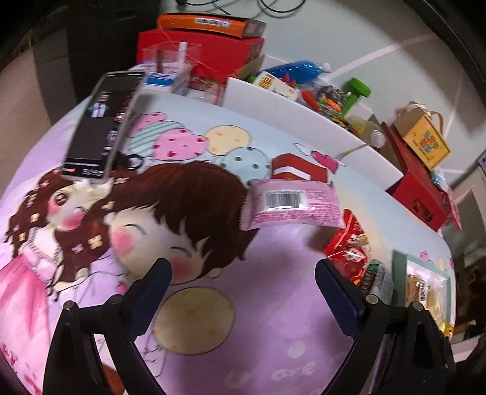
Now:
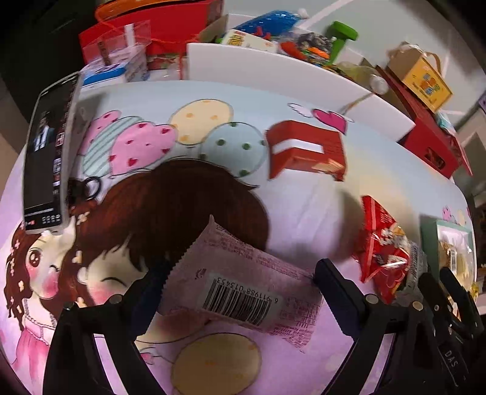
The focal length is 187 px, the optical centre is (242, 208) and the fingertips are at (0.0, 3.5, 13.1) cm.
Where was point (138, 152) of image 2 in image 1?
[177, 149]
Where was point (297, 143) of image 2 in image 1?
[291, 169]
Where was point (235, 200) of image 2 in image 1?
[240, 200]
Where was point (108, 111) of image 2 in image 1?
[156, 112]
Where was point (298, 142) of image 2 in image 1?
[292, 169]
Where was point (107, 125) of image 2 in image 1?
[155, 122]
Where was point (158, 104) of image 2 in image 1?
[197, 119]
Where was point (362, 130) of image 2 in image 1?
[350, 173]
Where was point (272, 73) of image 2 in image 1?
[287, 116]
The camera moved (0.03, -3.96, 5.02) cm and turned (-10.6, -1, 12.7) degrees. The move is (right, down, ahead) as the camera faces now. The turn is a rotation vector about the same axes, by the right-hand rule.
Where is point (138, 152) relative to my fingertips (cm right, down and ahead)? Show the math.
Match in image 1: (177, 149)
Lens distortion: too large to triangulate
Depth by eye ≈ 14.1 cm
Right of the camera ≈ -9.1 cm
Down from the camera ≈ -5.0 cm
From the fingertips = (right, down, depth) - fingertips = (-9.1, -5.0, 14.1) - (0.0, 3.5, 13.1) = (-9.1, -8.5, 1.0) cm
Between the fingers? no
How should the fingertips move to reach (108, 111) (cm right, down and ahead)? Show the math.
Match in image 1: (156, 112)
Lens distortion: too large to triangulate
Depth by eye ≈ 15.5 cm
Right of the camera ≈ -15.6 cm
Down from the camera ≈ -11.4 cm
From the fingertips = (right, down, depth) - fingertips = (-15.6, -11.4, 15.5) - (0.0, 3.5, 13.1) = (-15.6, -14.9, 2.4) cm
Between the fingers? no
